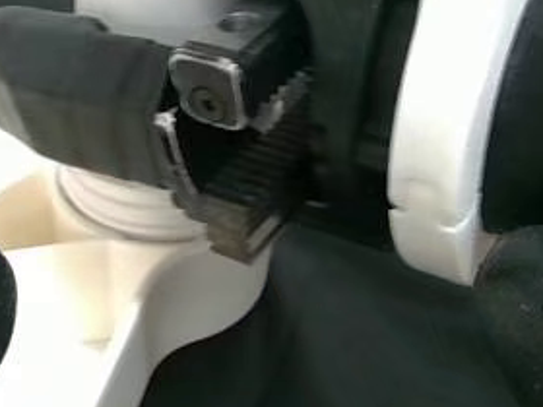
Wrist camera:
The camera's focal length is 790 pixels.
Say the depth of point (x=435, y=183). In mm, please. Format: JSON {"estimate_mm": 96}
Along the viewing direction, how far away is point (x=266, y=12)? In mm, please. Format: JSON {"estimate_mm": 104}
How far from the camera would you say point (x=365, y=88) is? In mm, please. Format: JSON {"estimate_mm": 102}
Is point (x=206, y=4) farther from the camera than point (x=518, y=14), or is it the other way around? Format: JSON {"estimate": "point (x=206, y=4)"}
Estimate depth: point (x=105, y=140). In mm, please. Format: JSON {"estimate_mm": 109}
